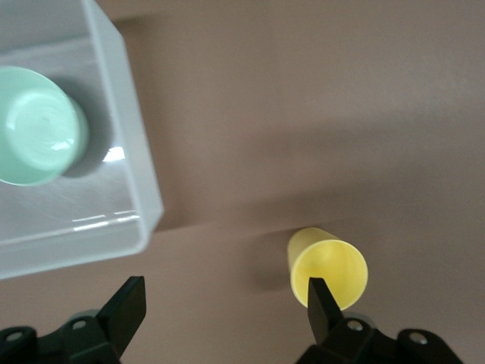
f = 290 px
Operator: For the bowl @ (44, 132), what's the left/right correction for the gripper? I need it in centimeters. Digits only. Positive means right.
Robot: -22.6
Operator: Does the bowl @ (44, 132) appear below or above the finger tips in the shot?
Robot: above
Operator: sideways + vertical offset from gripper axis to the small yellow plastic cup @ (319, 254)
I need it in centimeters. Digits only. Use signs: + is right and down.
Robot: [+10.2, +4.0]
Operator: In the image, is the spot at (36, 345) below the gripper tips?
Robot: yes
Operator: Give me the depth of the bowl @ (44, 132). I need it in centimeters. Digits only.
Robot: 34.3
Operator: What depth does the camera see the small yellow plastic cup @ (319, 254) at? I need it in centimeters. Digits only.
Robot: 36.2
